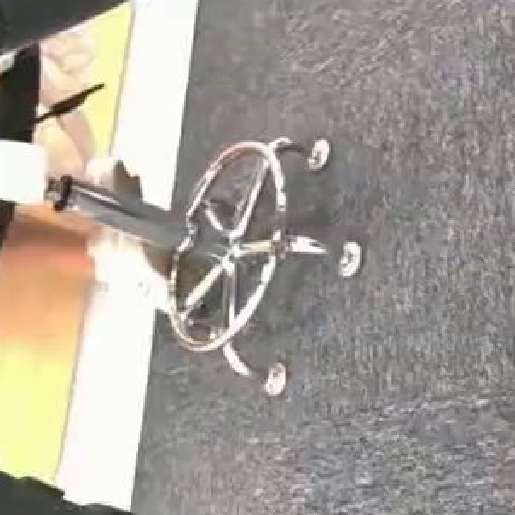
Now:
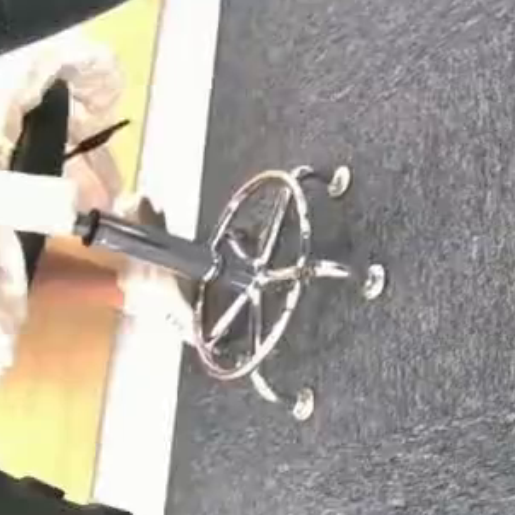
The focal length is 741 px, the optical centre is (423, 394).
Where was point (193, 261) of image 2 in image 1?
[167, 232]
